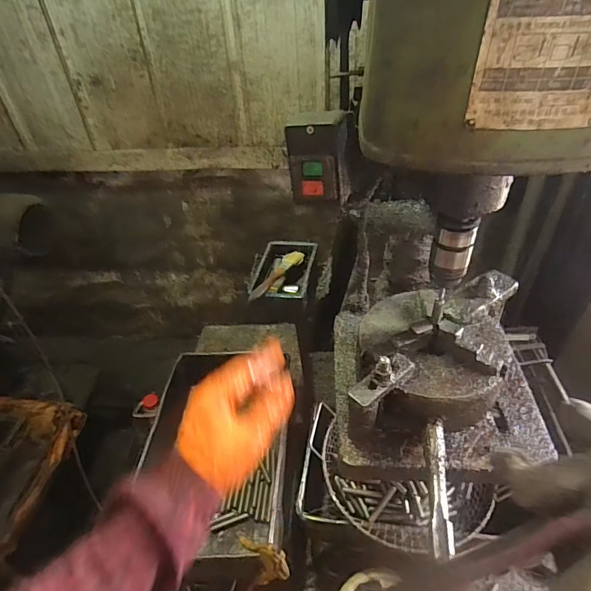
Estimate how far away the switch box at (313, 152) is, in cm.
44.1
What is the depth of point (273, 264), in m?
0.721
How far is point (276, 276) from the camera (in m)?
0.715
